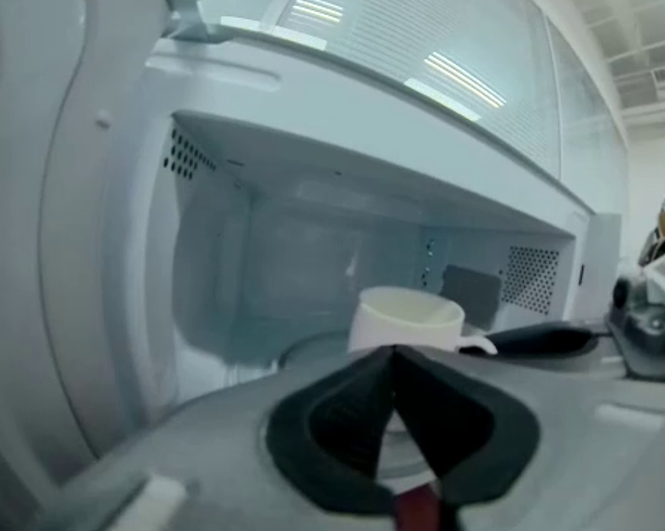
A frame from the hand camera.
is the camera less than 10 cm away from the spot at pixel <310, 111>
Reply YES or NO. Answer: YES
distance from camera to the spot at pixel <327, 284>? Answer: 35.2 cm
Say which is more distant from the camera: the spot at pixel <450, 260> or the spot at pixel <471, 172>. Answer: the spot at pixel <450, 260>
